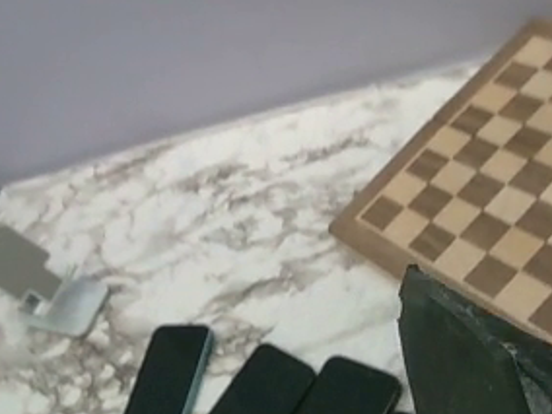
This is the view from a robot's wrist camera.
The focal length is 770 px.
Measured from the camera, the spot at pixel <119, 212> sits behind the spot at pixel <471, 160> by 24.2 centimetres.
Looking at the spot at pixel <374, 288> and the spot at pixel <265, 90>, the one further back is the spot at pixel <265, 90>.
In the real scene, the spot at pixel <292, 133> and the spot at pixel <374, 288> are separated by 25.0 centimetres, point to point.
Seen from the camera, the spot at pixel <385, 146> lies at a depth of 76.8 centimetres.
The distance separating the spot at pixel <265, 90> and the spot at pixel <385, 146> is roughly 17.9 centimetres.
When the spot at pixel <521, 166> and the spot at pixel <292, 133> are compared by distance to the camera, the closer is the spot at pixel <521, 166>.
